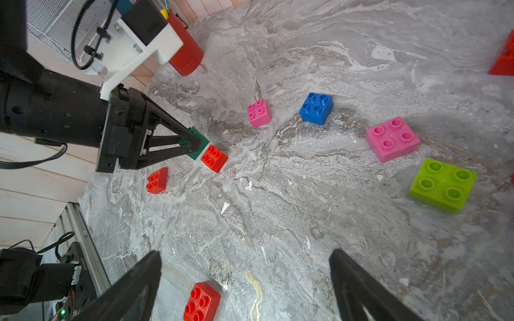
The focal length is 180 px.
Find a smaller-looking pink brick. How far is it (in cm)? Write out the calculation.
Location: (259, 117)
Edge pixels: (253, 104), (263, 124)
Apparent size = sqrt((263 - 253)^2 + (124 - 104)^2) = 22 px
Physical size: about 3.7 cm
Distance = focal length * physical size / apparent size = 180 * 3.7 / 22 = 30.3 cm
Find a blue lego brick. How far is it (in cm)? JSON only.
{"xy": [318, 105], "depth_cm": 23.5}
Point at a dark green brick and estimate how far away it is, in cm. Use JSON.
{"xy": [193, 130], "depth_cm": 24.7}
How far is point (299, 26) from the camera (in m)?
0.35
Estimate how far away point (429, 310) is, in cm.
14.2
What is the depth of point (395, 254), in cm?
16.3
